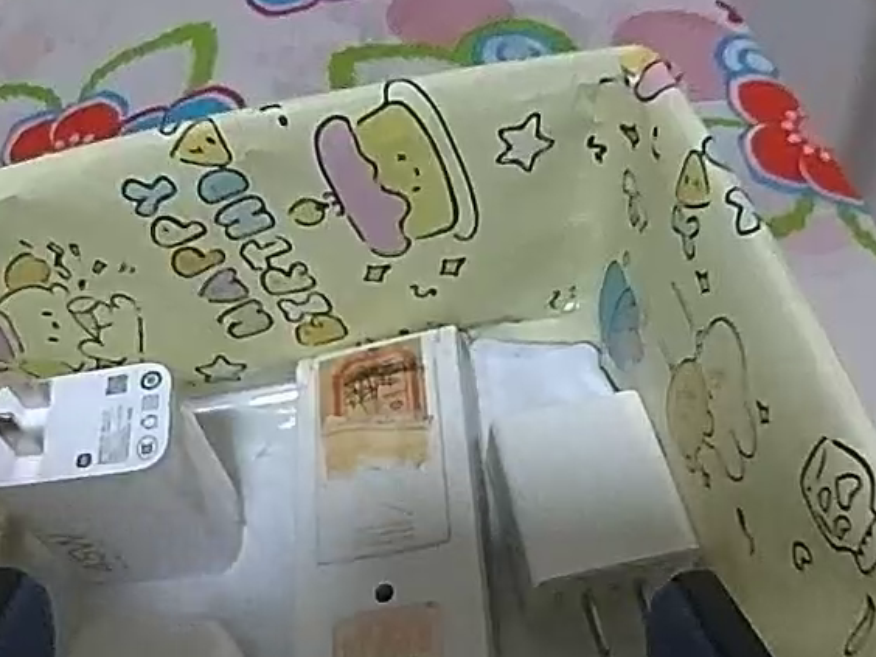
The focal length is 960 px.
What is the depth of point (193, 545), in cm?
22.4
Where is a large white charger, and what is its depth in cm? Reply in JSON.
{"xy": [107, 468], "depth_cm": 19.4}
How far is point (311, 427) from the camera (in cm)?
23.7
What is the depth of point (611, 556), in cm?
19.8
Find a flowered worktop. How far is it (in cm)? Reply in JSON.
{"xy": [76, 48], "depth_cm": 41.3}
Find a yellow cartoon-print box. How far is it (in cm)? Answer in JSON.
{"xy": [434, 188], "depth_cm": 21.8}
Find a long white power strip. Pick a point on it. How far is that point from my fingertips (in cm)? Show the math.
Where the fingertips would meet: pixel (353, 598), depth: about 12.9 cm
Long white power strip: pixel (395, 561), depth: about 20.7 cm
Forward = object depth - fingertip depth = 20.7 - 12.9 = 7.8 cm
Right of the fingertips: about 1.0 cm
Down from the fingertips: about 1.4 cm
Straight-line distance = sqrt(forward^2 + right^2 + down^2) = sqrt(7.8^2 + 1.0^2 + 1.4^2) = 8.0 cm
